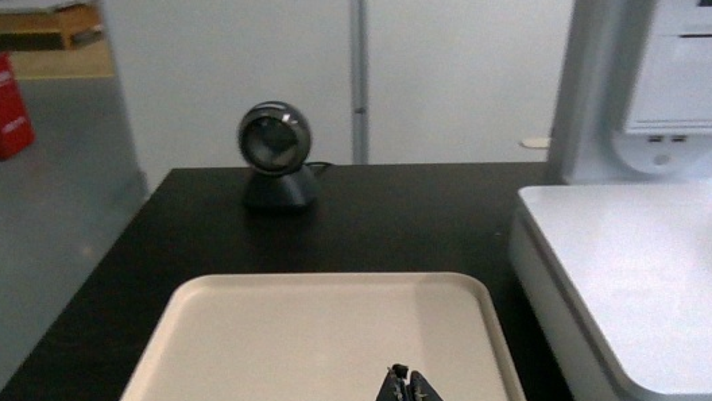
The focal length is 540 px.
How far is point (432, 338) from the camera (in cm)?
47.1
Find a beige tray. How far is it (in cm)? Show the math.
Pixel: (262, 366)
Opposite edges: (138, 365), (513, 365)
Size in pixels = 513 − 138 = 375 px
Real size ≈ 30.0 cm
Distance from the camera = focal length × real size ÷ size in pixels = 540 × 30.0 ÷ 375 = 43.2 cm
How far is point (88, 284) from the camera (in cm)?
56.5
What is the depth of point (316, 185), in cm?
71.5
